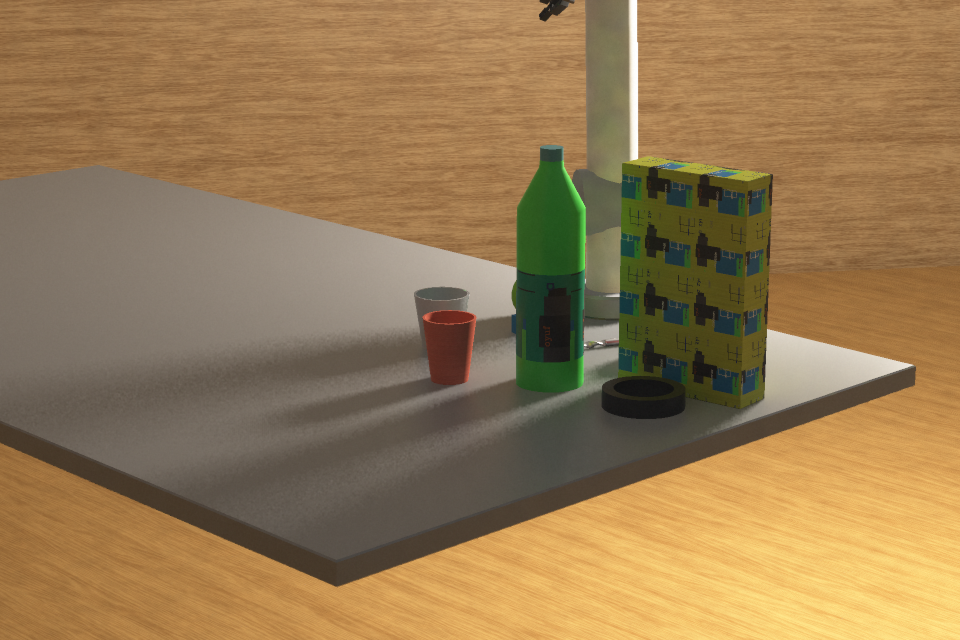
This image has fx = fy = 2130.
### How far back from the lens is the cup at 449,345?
9.0ft.

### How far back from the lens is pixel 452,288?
9.7ft.

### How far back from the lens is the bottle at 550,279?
8.9ft.

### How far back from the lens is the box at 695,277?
8.8ft.

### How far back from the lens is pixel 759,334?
8.8ft.

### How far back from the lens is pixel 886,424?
16.5ft.

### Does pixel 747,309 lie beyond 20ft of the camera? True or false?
False.

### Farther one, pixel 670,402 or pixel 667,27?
Pixel 667,27.

